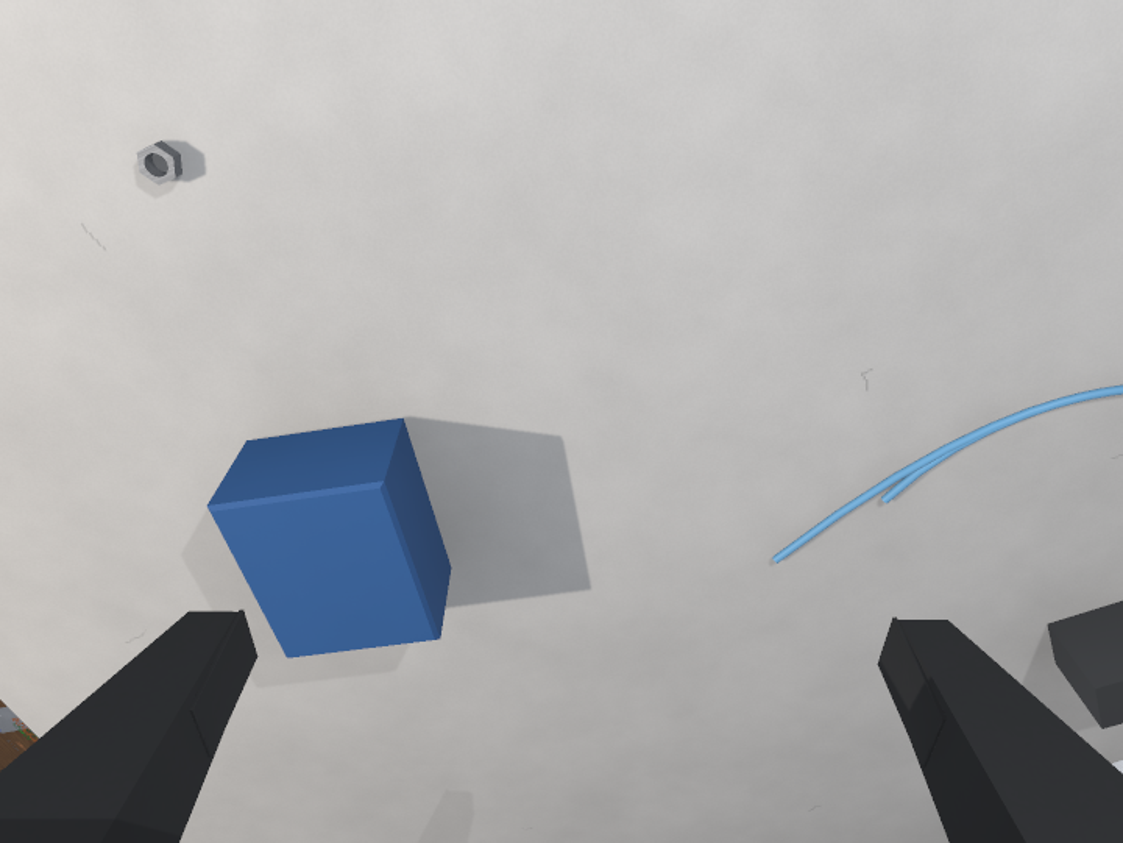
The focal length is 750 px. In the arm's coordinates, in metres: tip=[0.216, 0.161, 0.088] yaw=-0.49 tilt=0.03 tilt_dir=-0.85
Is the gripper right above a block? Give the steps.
Block: at (336, 537)
Where the gripper would land: (556, 283)
Offset right in the picture ≈ -0.069 m
Offset up in the picture ≈ -0.068 m
Picture right, in the arm's axes = (cos(yaw), sin(yaw)) = (cos(-0.49), sin(-0.49)) = (0.882, -0.471)
Picture up, in the arm's axes = (-sin(yaw), cos(yaw)) = (0.471, 0.882)
Move = offset right · picture right + offset up · picture up = -0.069 · (0.882, -0.471) + (-0.068) · (0.471, 0.882) = (-0.093, -0.027) m
Goal = tip + move = (0.216, 0.161) + (-0.093, -0.027) = (0.123, 0.134) m
Length of the move = √((-0.093)² + (-0.027)²) = 0.097 m
Lined up (within 0.02 m)? 0.097 ≥ 0.02, so no
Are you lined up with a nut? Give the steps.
Nut: at (152, 169)
Where the gripper would land: (556, 283)
Offset right in the picture ≈ -0.113 m
Offset up in the picture ≈ 0.035 m
Picture right, in the arm's axes = (cos(yaw), sin(yaw)) = (cos(-0.49), sin(-0.49)) = (0.882, -0.471)
Picture up, in the arm's axes = (-sin(yaw), cos(yaw)) = (0.471, 0.882)
Move = offset right · picture right + offset up · picture up = -0.113 · (0.882, -0.471) + 0.035 · (0.471, 0.882) = (-0.083, 0.084) m
Goal = tip + move = (0.216, 0.161) + (-0.083, 0.084) = (0.133, 0.245) m
Length of the move = √((-0.083)² + 0.084²) = 0.118 m
Lined up (within 0.02 m)? 0.118 ≥ 0.02, so no
